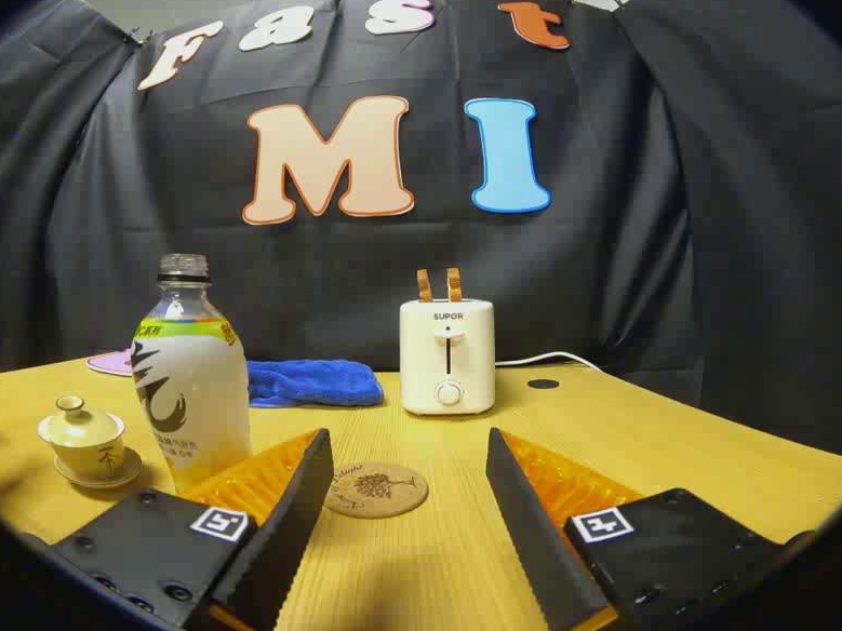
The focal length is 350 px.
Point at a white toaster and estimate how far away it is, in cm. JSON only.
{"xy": [443, 327], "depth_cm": 48.0}
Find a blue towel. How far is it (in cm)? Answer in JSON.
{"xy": [313, 381], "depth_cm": 52.5}
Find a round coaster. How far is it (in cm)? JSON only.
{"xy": [376, 486], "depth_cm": 25.9}
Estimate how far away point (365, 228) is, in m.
0.76
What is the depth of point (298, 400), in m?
0.49
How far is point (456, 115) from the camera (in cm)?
74.4
